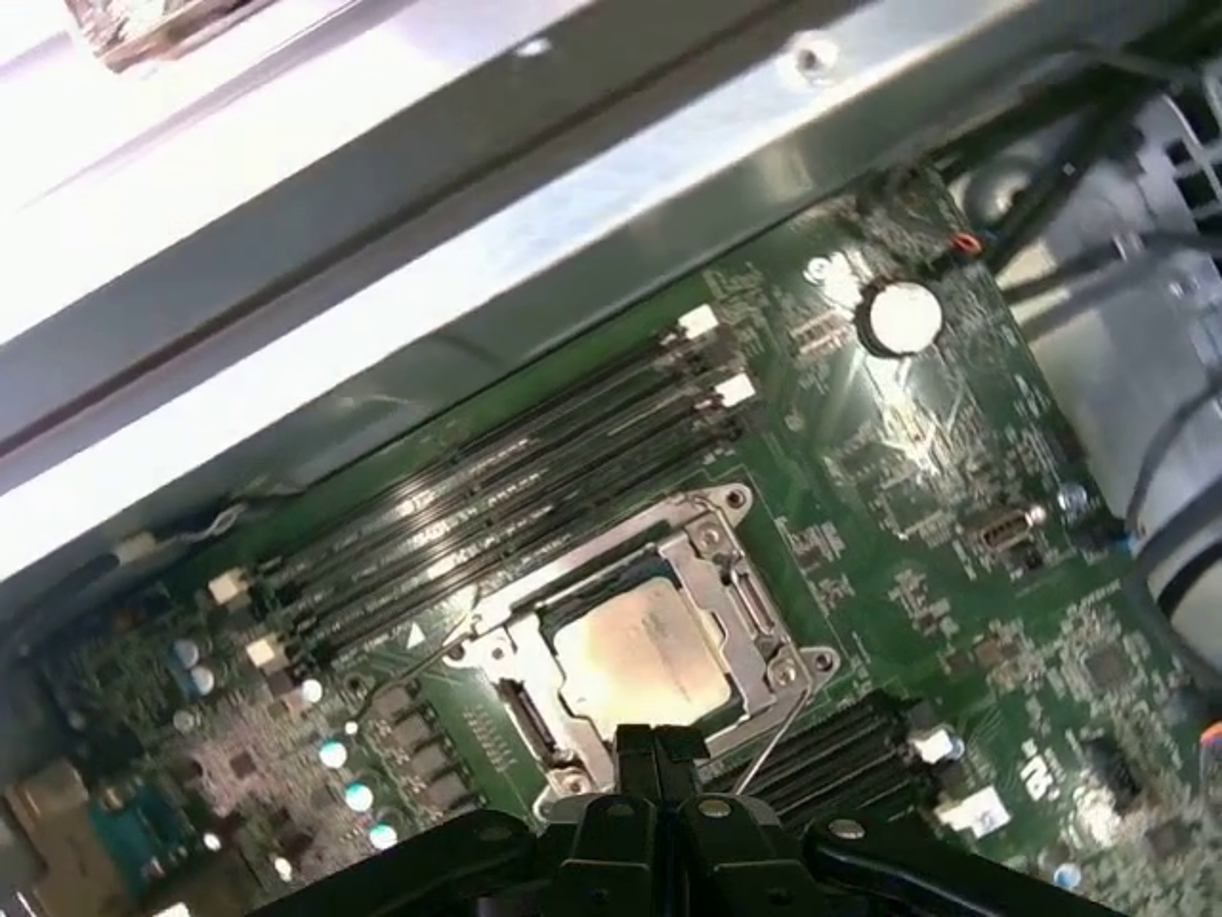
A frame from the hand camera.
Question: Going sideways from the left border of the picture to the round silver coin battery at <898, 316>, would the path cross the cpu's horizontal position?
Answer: Yes

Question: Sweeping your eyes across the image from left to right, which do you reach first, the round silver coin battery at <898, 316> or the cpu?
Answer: The cpu

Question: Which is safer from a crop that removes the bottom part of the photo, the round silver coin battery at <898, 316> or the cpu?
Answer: The round silver coin battery

